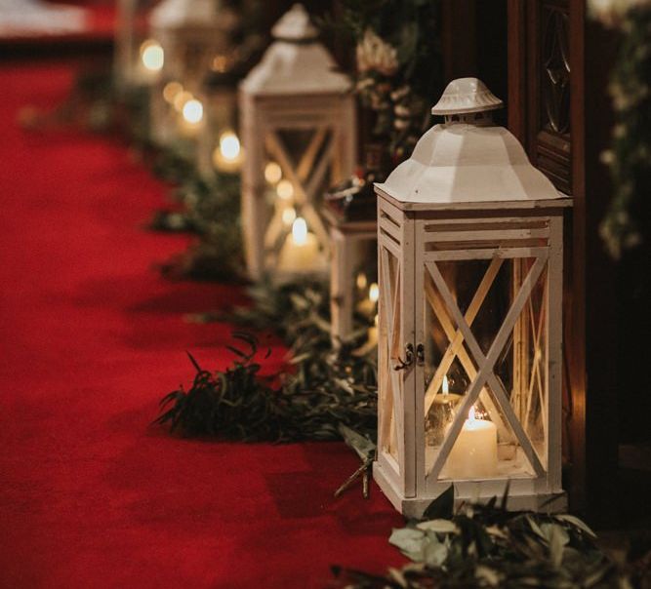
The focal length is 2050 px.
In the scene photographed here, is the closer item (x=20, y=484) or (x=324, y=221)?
(x=20, y=484)

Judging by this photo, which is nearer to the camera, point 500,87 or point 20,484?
point 20,484

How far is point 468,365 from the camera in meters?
5.12

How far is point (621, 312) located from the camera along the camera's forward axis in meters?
5.57

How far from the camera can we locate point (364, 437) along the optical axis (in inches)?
233

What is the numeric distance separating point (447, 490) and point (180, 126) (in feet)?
30.9

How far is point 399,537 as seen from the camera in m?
4.91

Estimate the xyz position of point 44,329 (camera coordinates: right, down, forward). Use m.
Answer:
(-1.11, 0.14, 8.08)

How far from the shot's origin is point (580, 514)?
203 inches

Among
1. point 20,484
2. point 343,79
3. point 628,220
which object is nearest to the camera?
point 628,220

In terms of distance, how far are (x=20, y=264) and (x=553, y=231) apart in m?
5.17

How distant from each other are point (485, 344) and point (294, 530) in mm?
666

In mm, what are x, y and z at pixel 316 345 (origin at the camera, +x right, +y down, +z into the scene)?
(-32, 185, 7404)

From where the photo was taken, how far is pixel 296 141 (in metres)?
9.14

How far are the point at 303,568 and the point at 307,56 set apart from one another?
4.25 metres

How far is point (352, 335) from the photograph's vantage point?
23.5 feet

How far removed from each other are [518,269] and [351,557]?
855 millimetres

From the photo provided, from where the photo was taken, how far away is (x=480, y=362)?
501cm

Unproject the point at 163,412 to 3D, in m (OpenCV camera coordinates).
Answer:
(-0.51, 0.38, 6.50)

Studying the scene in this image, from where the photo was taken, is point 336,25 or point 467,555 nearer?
point 467,555

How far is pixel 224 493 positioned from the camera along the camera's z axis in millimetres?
5483

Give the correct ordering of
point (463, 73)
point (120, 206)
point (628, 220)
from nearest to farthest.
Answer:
1. point (628, 220)
2. point (463, 73)
3. point (120, 206)

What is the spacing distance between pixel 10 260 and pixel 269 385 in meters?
3.41
